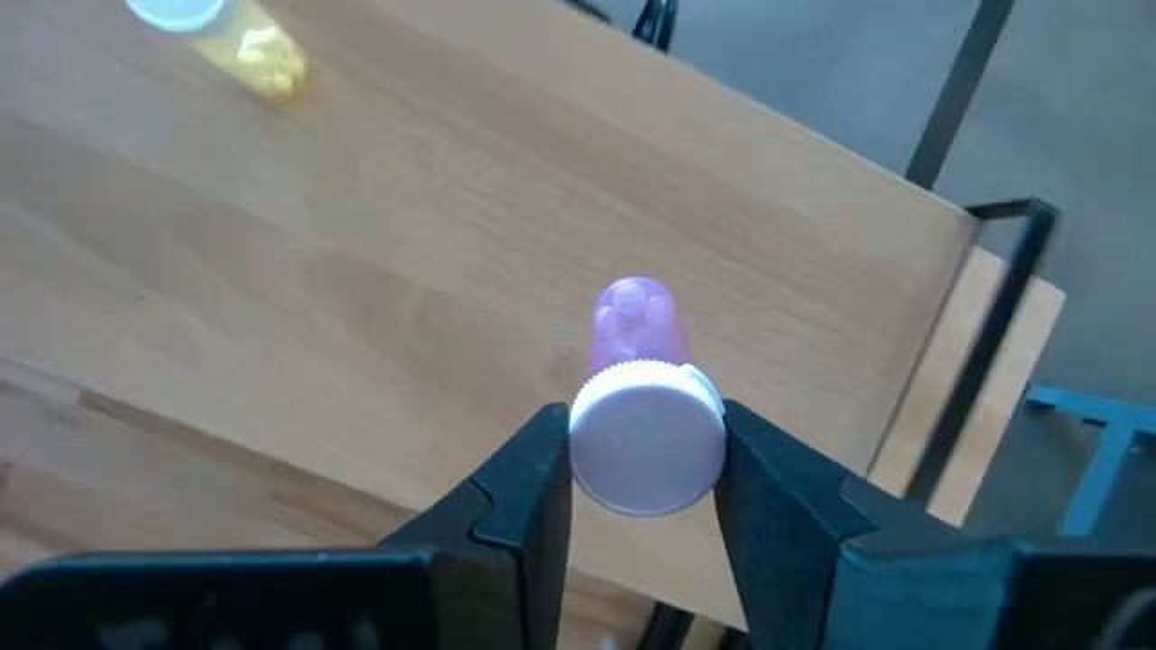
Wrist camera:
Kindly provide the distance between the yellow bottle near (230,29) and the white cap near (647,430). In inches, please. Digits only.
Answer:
6.2
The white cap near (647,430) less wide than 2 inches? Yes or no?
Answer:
Yes
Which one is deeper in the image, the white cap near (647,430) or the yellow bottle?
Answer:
yellow bottle
